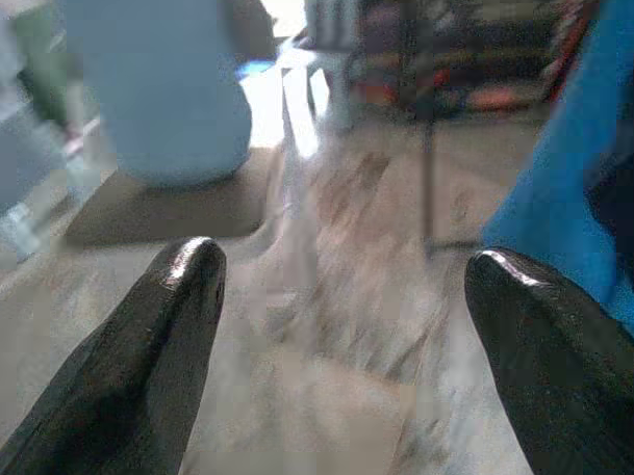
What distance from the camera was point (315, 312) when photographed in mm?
983

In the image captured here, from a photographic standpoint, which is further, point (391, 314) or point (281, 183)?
point (391, 314)

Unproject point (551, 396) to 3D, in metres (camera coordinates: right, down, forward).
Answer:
(0.039, 0.026, 0.069)

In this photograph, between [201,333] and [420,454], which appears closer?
[201,333]

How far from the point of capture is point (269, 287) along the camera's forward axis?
3.436 ft

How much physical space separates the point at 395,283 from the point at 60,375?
1002mm

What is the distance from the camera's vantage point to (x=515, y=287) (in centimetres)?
8.1

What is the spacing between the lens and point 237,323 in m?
0.973

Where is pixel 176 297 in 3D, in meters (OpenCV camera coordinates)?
(-0.024, 0.010, 0.071)

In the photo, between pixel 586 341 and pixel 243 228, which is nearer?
pixel 586 341

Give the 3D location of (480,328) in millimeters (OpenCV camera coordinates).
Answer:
(38, 21, 97)

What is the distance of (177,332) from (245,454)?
81.2 cm

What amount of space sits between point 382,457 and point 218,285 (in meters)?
0.771

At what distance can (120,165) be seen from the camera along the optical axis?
763 mm

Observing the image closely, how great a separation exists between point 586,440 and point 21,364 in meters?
1.142

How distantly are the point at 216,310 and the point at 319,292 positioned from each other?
938 mm

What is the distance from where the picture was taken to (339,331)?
943 millimetres

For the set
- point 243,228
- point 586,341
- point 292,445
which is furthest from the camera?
point 292,445

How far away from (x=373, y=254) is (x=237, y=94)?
567mm

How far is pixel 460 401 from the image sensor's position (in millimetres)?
807

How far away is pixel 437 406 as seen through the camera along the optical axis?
2.639 ft

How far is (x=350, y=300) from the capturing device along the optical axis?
1002 millimetres

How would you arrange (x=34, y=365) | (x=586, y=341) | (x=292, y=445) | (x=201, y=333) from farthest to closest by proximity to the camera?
(x=34, y=365) > (x=292, y=445) > (x=201, y=333) > (x=586, y=341)
